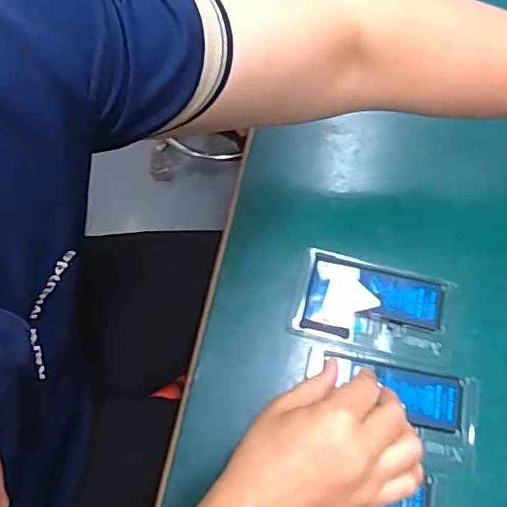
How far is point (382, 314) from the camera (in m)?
0.445
